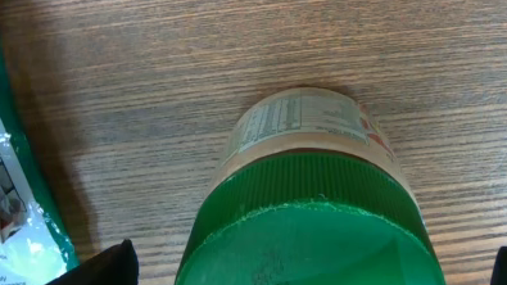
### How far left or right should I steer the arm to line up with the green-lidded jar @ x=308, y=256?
Roughly 0.001 m left.

